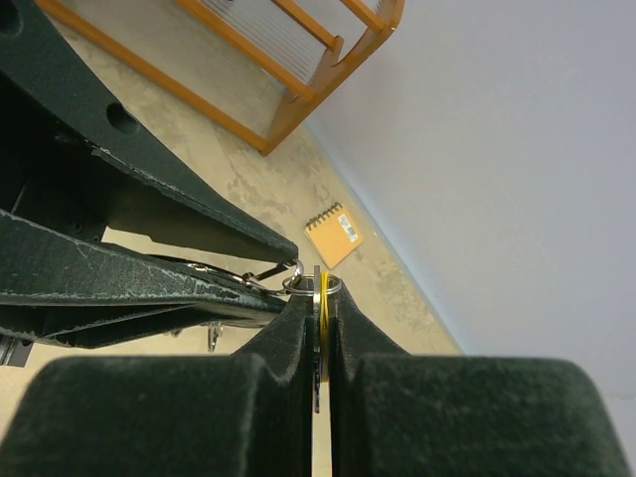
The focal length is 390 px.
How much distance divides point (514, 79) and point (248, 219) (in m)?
0.521

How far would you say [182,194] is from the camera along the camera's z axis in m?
0.120

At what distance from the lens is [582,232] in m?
0.568

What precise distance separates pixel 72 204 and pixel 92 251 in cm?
4.5

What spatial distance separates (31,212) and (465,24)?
1.867ft

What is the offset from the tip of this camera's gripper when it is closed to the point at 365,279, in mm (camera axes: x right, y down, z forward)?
(73, 48, 547)

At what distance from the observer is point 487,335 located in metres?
0.767

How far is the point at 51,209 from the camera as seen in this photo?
12.1cm

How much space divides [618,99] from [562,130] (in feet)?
0.218

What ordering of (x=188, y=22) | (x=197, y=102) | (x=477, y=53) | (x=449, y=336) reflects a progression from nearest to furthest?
(x=477, y=53) < (x=197, y=102) < (x=188, y=22) < (x=449, y=336)

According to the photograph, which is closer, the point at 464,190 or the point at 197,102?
the point at 197,102

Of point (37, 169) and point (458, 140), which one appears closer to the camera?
point (37, 169)

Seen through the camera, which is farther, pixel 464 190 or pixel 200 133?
pixel 464 190

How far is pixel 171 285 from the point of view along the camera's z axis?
4.41 inches

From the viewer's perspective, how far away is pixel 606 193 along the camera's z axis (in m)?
0.525

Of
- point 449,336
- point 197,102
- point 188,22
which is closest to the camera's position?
point 197,102

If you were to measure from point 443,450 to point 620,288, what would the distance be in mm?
700

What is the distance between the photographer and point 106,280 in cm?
9.8

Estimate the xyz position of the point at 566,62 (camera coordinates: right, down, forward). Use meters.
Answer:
(0.301, -0.226, 0.479)

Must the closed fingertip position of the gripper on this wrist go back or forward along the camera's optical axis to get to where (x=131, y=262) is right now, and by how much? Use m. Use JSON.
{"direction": "back", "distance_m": 0.045}

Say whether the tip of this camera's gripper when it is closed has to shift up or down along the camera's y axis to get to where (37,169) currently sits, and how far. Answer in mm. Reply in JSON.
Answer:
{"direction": "up", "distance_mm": 37}

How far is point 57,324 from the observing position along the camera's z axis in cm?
12.0

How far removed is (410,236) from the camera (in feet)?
2.465

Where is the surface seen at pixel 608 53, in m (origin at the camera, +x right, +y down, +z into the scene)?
(0.333, -0.224, 0.452)

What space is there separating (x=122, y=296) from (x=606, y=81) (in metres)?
0.577

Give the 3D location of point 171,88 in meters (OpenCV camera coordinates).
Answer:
(-0.221, -0.224, 0.560)

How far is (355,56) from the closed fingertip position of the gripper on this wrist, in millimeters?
386
